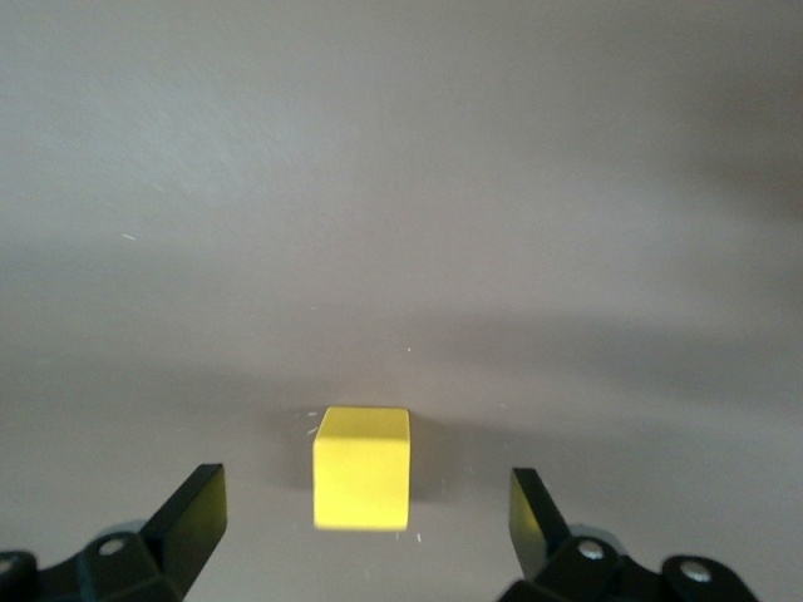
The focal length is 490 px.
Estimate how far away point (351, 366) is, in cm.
29.2
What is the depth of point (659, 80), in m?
0.265
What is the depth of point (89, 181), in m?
0.277
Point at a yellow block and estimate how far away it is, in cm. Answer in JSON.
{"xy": [361, 468], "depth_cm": 24.7}
